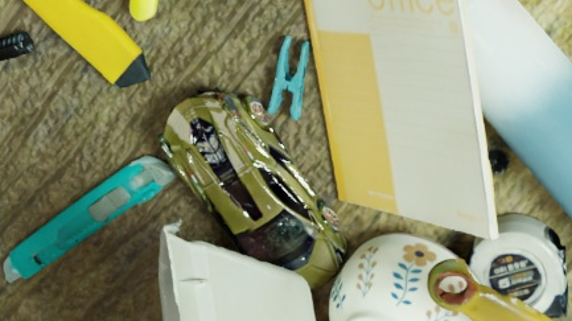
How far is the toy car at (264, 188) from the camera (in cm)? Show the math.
Edge pixels: (190, 97), (318, 286)
Real span across the view ≈ 15.2 cm
Span in the image = √((318 - 190)² + (286 - 97)²) = 228 px
Focal length ≈ 1210 px
Distance = focal length × real span / span in the image = 1210 × 15.2 / 228 = 80.7 cm
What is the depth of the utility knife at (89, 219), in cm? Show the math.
Edge pixels: (3, 270), (166, 164)
Real span across the view ≈ 13.6 cm
Span in the image = √((166 - 3)² + (270 - 164)²) = 194 px
Distance = focal length × real span / span in the image = 1210 × 13.6 / 194 = 84.8 cm
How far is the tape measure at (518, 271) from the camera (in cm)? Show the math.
Edge pixels: (470, 257), (567, 303)
Real span across the view ≈ 7.0 cm
Span in the image = √((567 - 470)² + (303 - 257)²) = 107 px
Distance = focal length × real span / span in the image = 1210 × 7.0 / 107 = 79.2 cm
